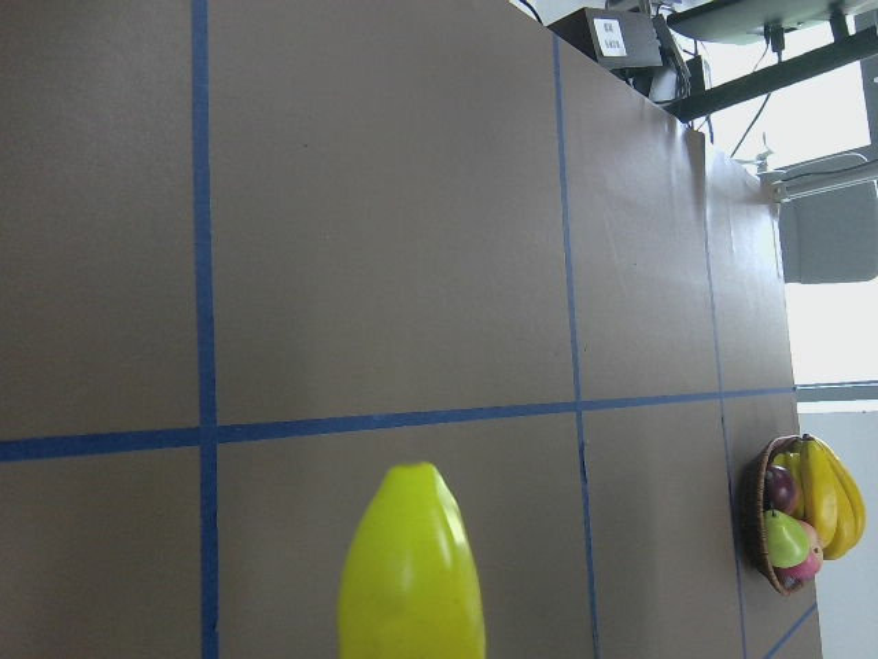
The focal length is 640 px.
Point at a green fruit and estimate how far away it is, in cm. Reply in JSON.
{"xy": [785, 534], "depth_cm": 87.2}
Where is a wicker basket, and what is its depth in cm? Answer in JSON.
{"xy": [755, 472], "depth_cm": 93.1}
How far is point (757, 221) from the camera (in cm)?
114.9
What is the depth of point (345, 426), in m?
0.423
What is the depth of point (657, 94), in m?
1.057
